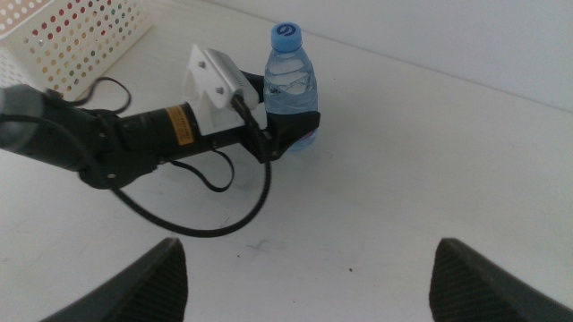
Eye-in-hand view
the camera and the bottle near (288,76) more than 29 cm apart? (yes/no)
yes
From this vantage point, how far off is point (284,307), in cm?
around 41.4 cm
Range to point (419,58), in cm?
around 62.0 cm
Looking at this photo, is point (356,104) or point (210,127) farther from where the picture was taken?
point (356,104)
